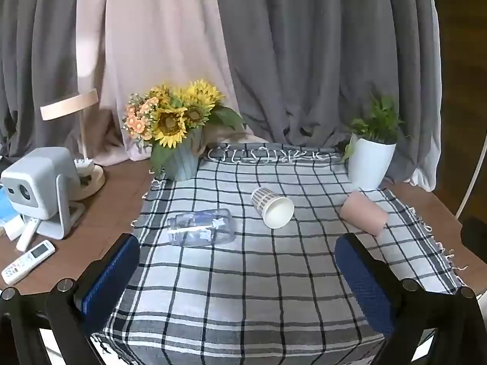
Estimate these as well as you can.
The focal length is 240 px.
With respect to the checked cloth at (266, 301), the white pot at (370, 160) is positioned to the right in the frame.
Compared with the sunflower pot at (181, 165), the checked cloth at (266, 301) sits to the right in the photo.
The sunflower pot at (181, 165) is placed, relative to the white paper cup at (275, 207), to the left in this shot.
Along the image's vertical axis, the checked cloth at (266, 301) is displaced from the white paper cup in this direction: down.
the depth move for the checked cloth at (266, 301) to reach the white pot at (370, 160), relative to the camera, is farther
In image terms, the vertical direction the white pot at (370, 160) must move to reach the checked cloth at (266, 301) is down.
